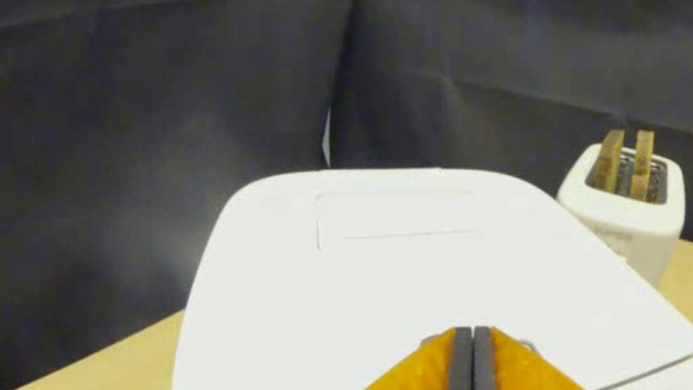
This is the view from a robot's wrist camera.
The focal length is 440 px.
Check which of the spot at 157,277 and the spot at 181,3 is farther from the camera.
spot at 157,277

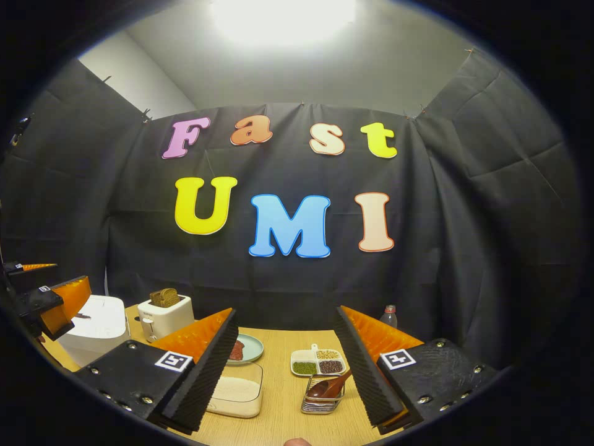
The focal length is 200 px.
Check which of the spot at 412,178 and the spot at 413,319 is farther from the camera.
spot at 412,178

